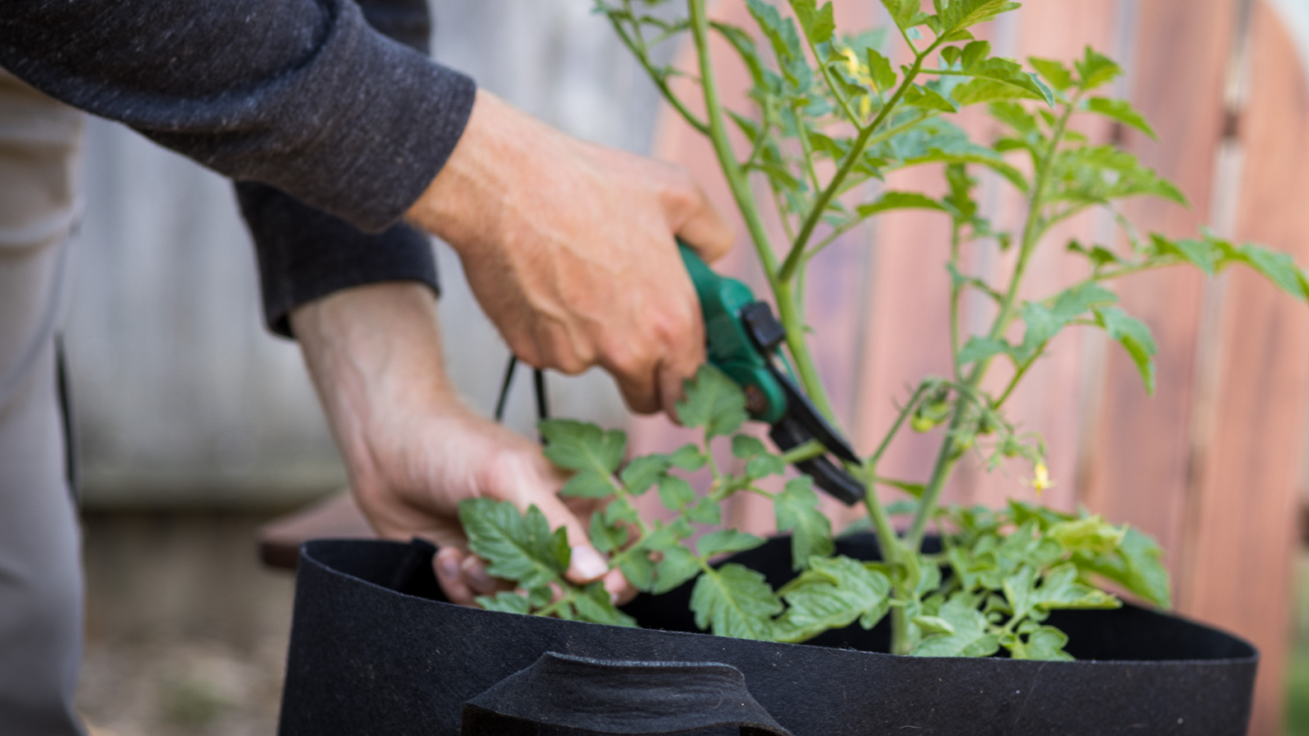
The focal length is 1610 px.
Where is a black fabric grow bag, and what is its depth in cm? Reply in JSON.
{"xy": [729, 694], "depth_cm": 55.4}
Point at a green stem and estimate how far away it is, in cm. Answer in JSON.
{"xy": [998, 326], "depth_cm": 73.6}
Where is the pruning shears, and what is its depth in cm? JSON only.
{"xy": [769, 377], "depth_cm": 73.5}
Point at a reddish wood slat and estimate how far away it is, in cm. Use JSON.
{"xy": [1260, 384], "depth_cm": 124.8}
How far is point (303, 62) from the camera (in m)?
0.636
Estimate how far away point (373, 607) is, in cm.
60.2
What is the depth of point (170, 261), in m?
1.803
